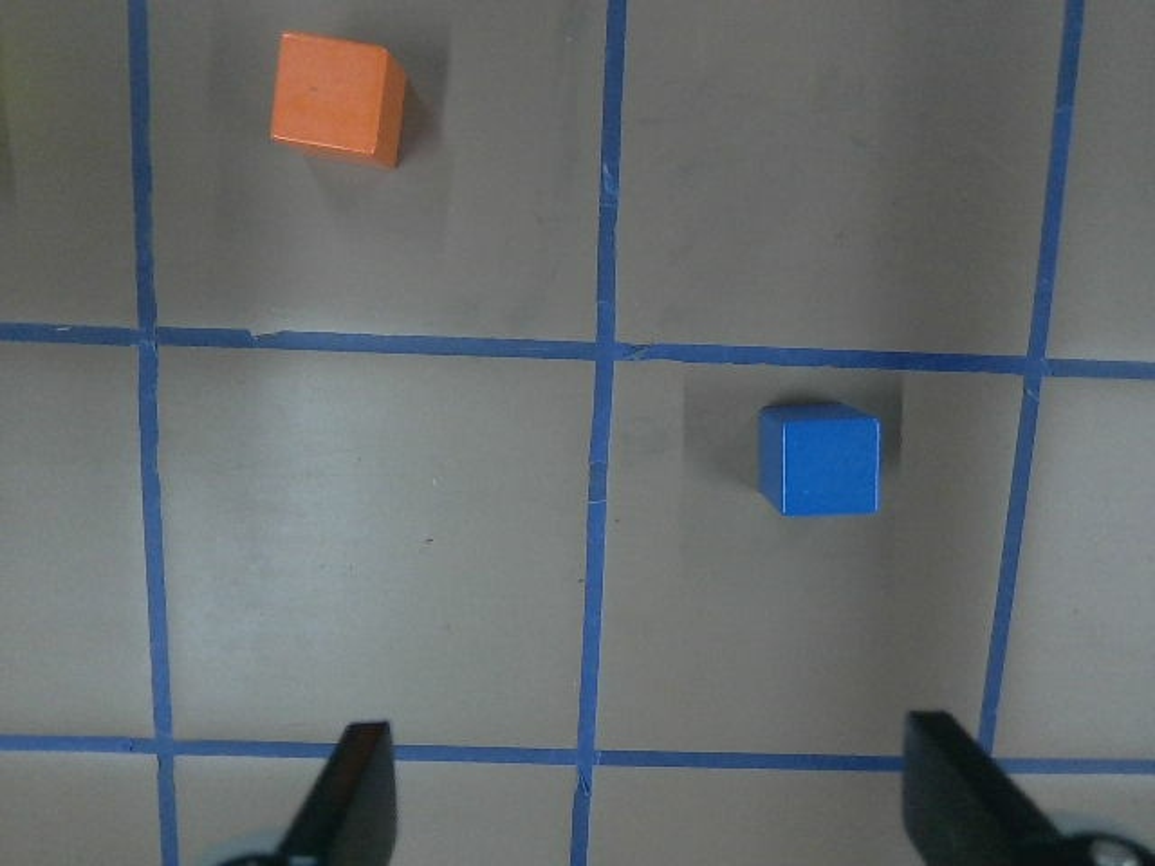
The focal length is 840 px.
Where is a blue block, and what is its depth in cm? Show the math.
Pixel: (818, 457)
Opposite edges: (757, 460), (881, 460)
Span in the image = 881 - 757 = 124 px
Physical span: about 6.6 cm
Depth = focal length * physical span / span in the image = 840 * 6.6 / 124 = 44.7 cm
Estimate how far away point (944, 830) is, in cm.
12.9
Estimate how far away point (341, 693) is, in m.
0.480
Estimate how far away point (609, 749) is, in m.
0.489
